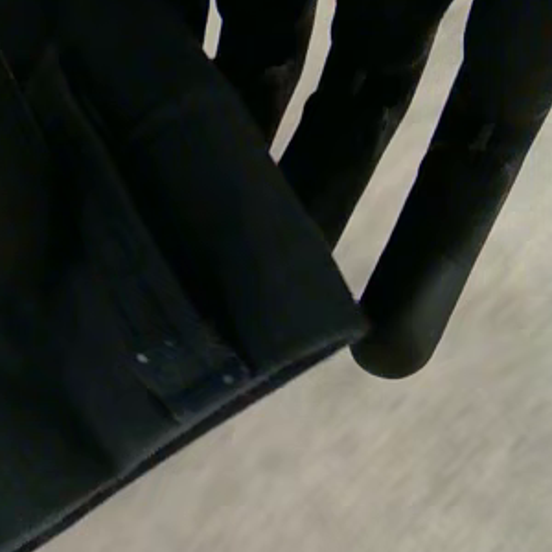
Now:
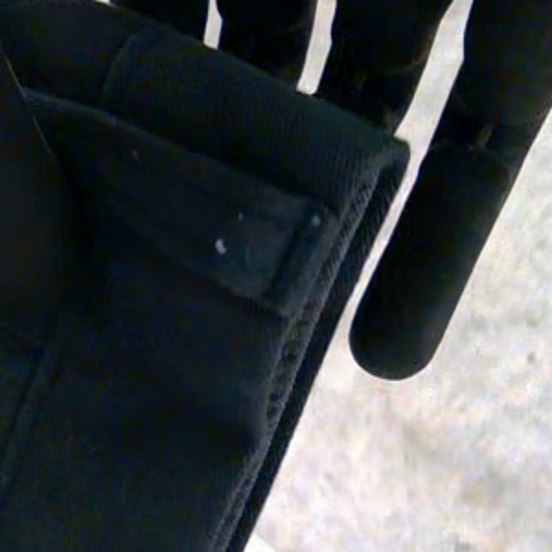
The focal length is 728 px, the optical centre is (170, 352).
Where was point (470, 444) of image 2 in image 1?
out of view
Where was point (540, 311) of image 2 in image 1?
out of view
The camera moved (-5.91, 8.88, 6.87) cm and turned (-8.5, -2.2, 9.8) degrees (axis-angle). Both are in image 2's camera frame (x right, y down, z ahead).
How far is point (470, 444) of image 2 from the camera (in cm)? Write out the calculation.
In image 1: out of view, so can't triangulate
Estimated depth ≈ 59.5 cm
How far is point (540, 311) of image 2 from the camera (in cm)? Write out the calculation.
In image 1: out of view, so can't triangulate
Estimated depth ≈ 56.1 cm
